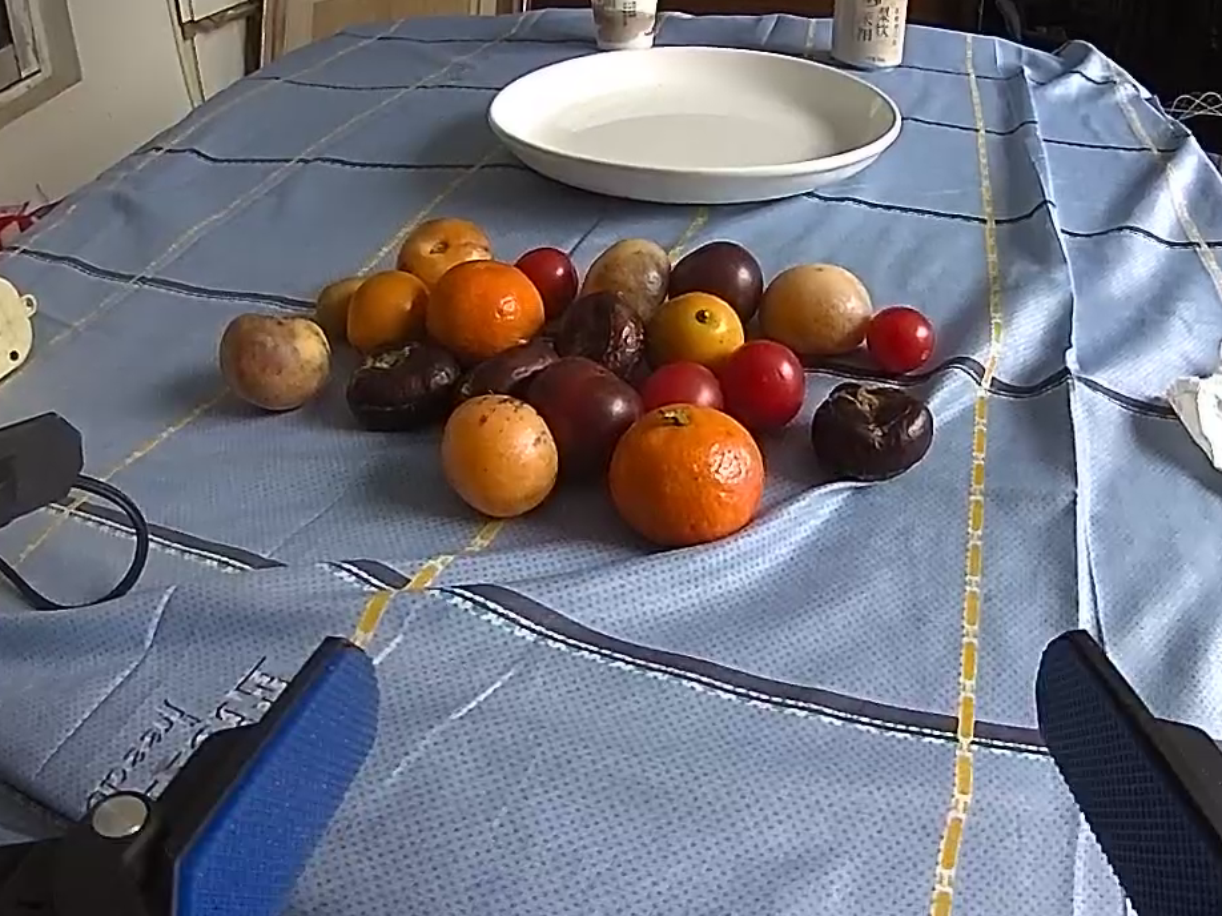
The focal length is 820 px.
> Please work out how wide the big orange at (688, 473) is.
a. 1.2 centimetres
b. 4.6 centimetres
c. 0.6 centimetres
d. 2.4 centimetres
b
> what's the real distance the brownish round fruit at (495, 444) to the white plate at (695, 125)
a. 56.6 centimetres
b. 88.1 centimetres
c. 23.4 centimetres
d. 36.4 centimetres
d
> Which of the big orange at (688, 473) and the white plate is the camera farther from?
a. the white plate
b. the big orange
a
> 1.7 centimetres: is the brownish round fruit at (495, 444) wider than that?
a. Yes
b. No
a
